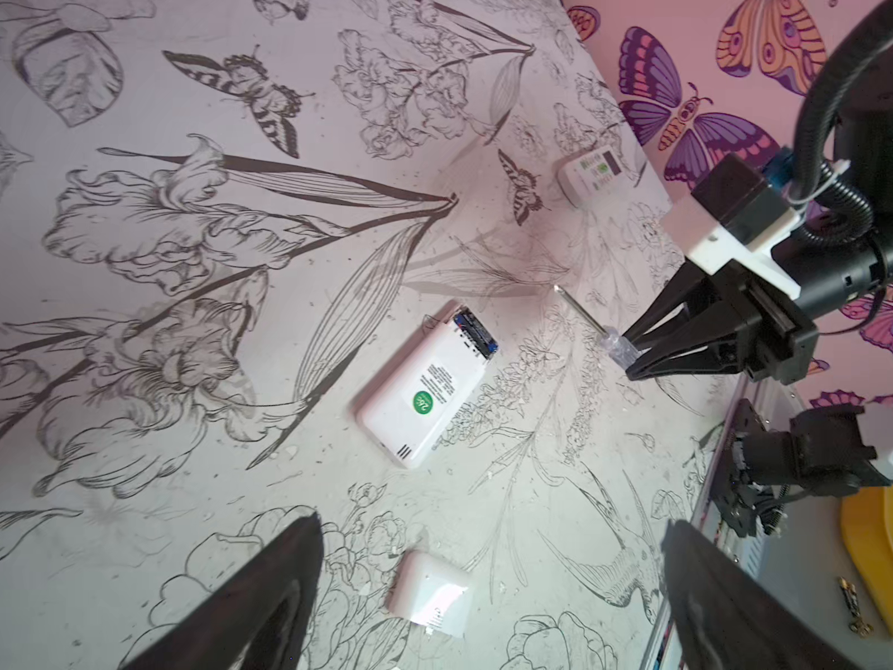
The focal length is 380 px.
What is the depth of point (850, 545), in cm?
63.0
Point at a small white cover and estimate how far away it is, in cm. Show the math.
Location: (432, 593)
Endpoints: (394, 580), (470, 604)
Span in pixels = sqrt((470 - 394)**2 + (604 - 580)**2) = 80 px
True span ~ 5.6 cm
Depth = focal length * true span / span in pixels = 380 * 5.6 / 80 = 26.6 cm
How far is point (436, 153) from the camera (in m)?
0.378
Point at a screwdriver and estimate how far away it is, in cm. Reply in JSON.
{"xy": [617, 344], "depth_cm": 26.5}
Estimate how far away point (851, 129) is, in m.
0.199
